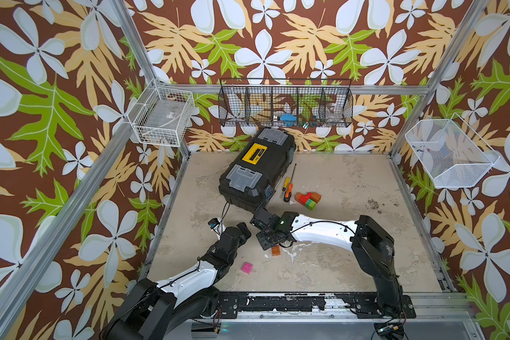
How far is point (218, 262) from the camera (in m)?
0.651
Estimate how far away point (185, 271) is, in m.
0.555
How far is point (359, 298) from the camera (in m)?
0.771
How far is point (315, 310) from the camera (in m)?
0.757
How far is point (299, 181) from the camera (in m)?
1.100
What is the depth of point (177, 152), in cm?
119.1
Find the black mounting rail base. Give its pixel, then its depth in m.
(362, 306), 0.753 m
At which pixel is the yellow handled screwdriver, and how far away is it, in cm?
(287, 181), 109.2 cm
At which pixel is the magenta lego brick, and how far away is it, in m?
(247, 267), 0.825 m
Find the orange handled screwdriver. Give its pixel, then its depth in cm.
(289, 189), 105.6 cm
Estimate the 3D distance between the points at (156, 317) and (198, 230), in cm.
53.6
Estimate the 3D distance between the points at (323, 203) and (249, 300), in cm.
51.9
